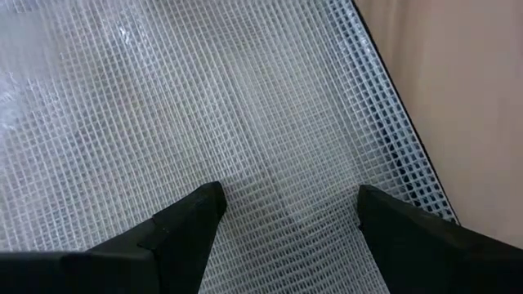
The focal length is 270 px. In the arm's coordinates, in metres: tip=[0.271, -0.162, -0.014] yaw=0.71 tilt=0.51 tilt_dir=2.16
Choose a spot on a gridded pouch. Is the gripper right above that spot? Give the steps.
Gridded pouch: pixel (204, 106)
Where the gripper would land: (288, 195)
Error right in the picture ~ -0.035 m
Error up in the picture ~ 0.037 m
Picture right, in the arm's axes = (cos(yaw), sin(yaw)) = (cos(0.71), sin(0.71)) = (0.758, 0.652)
Picture up, in the arm's axes = (-sin(yaw), cos(yaw)) = (-0.652, 0.758)
Move = error right * picture right + error up * picture up = -0.035 * (0.758, 0.652) + 0.037 * (-0.652, 0.758) = (-0.051, 0.005) m
Goal = tip + move = (0.271, -0.162) + (-0.051, 0.005) = (0.220, -0.157) m
Length of the move = sqrt((-0.051)**2 + 0.005**2) = 0.051 m
Lined up (within 0.02 m)? 0.051 >= 0.02, so no
